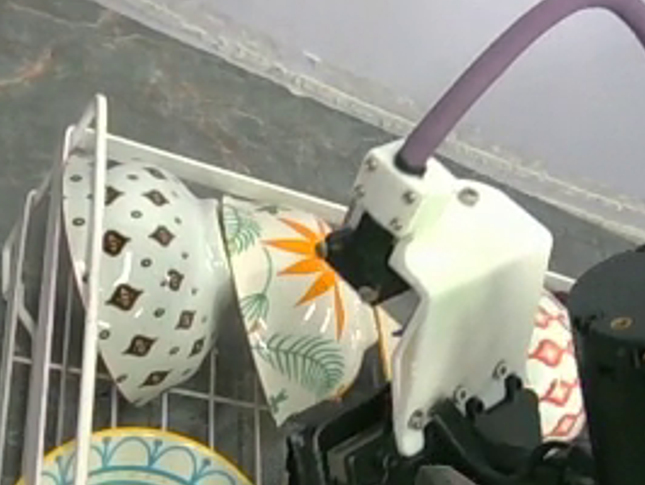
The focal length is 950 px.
please estimate depth for pixel (590,335)
A. 67.1 cm B. 20.3 cm C. 45.1 cm D. 30.2 cm
B
Along the viewing direction, how far away is pixel (246,234)?
A. 132.4 cm B. 42.3 cm C. 74.8 cm D. 234.3 cm
B
distance camera pixel (258,10)
A. 64.3 cm B. 41.0 cm
A
Identify whichever of pixel (88,226) and pixel (323,195) lies farther from the camera.
A. pixel (88,226) B. pixel (323,195)
B
Could you estimate how far pixel (541,81) is from the camera?
A. 36.7 cm B. 70.9 cm
B
For this image, determine the depth of pixel (360,90).
A. 321.1 cm B. 150.4 cm C. 70.4 cm D. 33.0 cm
C
